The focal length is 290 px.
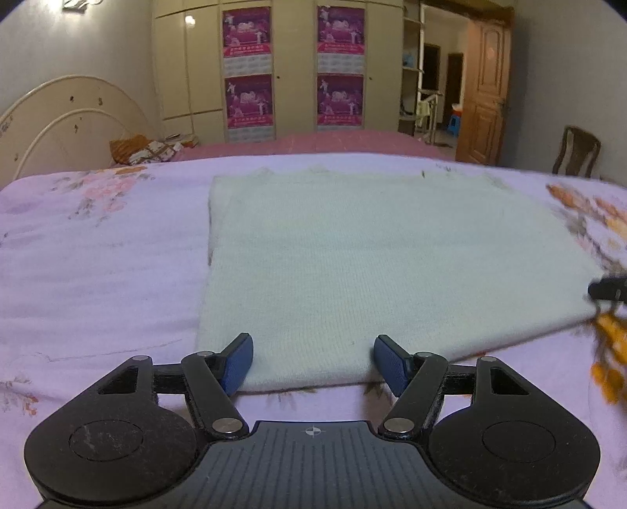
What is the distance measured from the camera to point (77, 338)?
14.8 cm

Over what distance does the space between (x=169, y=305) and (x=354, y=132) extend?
6.385 ft

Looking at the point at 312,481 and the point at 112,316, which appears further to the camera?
the point at 112,316

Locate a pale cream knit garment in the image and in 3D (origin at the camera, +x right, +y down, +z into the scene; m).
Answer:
(372, 266), at (0.041, -0.003, 0.208)

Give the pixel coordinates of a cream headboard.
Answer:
[67, 125]

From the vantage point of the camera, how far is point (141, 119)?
1.598 metres

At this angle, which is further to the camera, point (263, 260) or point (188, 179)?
point (188, 179)

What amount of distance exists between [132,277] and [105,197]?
0.200m

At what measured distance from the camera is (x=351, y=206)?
0.275 m

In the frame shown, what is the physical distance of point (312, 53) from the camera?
1877mm

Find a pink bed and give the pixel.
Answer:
(333,143)

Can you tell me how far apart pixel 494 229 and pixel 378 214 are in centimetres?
12.5

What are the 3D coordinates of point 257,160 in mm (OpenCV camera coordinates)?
(-82, -158, 399)

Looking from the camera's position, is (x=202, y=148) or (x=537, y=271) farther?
(x=202, y=148)

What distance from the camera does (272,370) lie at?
0.139 meters

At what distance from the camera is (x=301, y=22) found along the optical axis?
1693 mm

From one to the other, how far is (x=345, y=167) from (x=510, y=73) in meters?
2.865

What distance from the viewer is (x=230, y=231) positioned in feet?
0.765

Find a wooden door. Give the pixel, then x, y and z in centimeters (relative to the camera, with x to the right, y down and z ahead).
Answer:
(484, 98), at (180.1, -182.8, 235.4)

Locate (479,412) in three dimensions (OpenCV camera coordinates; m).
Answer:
(0.042, 0.037, 0.061)

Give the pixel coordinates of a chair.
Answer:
(576,151)

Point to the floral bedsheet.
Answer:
(98, 266)

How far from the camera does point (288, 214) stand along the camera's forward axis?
0.257 m
